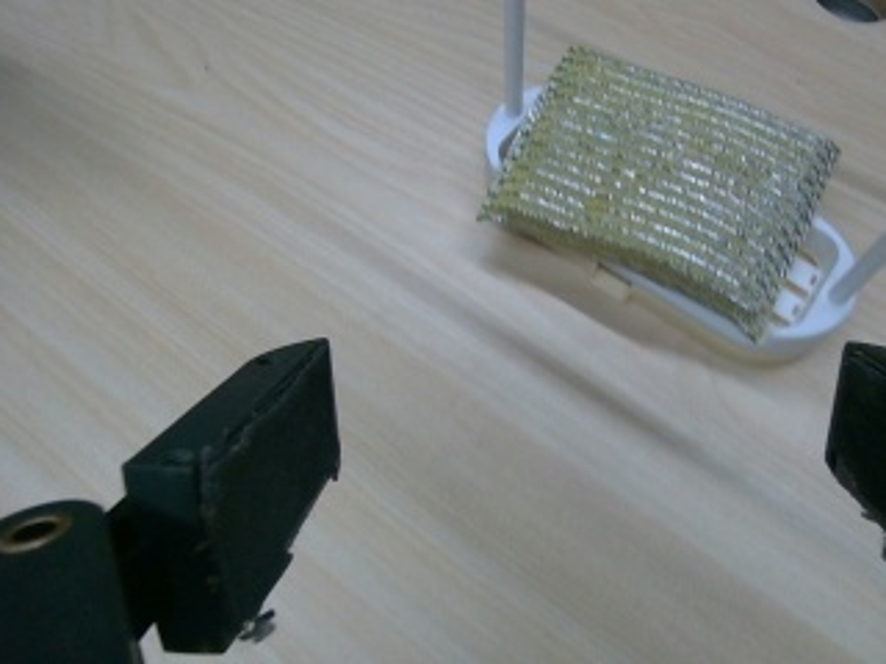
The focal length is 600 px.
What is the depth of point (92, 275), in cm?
26.1
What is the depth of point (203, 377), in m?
0.24
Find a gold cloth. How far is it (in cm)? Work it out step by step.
Pixel: (660, 178)
Edge pixels: (525, 122), (801, 243)
Size in the image = √((801 - 525)² + (243 - 122)²) = 301 px
Actual size ≈ 12.5 cm
Depth = focal length × actual size / size in the image = 600 × 12.5 / 301 = 24.9 cm
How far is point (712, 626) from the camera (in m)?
0.20
